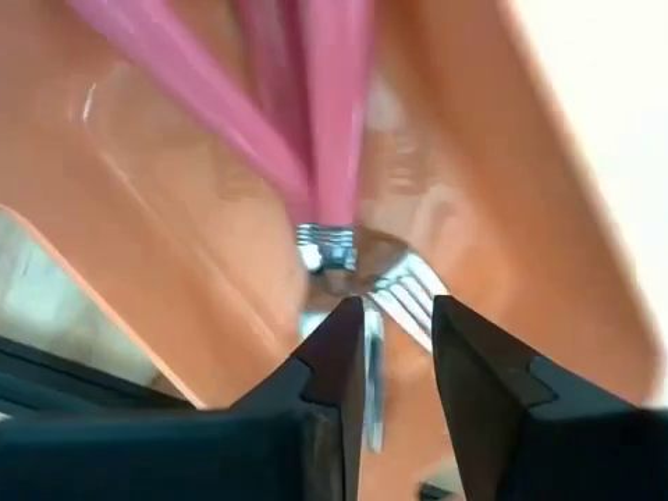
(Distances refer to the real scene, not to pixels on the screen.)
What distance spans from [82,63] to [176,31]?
0.211 ft

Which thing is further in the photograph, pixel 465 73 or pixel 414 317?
pixel 414 317

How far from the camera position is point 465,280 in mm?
199

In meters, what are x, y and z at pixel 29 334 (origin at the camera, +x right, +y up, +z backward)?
(-0.134, -0.037, -0.203)

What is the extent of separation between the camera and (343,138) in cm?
13.6

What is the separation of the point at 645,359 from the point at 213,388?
14.1cm

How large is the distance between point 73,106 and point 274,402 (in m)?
0.153

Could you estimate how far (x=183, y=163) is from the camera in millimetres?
178

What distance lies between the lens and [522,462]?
0.059m

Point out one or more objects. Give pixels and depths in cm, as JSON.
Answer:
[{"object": "orange bin", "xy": [89, 181], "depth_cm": 16.4}]

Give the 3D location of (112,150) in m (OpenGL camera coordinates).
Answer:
(-0.085, 0.038, -0.174)

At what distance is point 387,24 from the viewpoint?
161 mm

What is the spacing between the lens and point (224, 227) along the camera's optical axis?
18.8 centimetres

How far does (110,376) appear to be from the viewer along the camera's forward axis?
0.690 feet

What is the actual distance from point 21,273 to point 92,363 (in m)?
0.050

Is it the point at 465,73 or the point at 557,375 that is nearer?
the point at 557,375

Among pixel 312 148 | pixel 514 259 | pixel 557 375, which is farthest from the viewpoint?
pixel 514 259

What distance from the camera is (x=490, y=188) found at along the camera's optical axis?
171mm
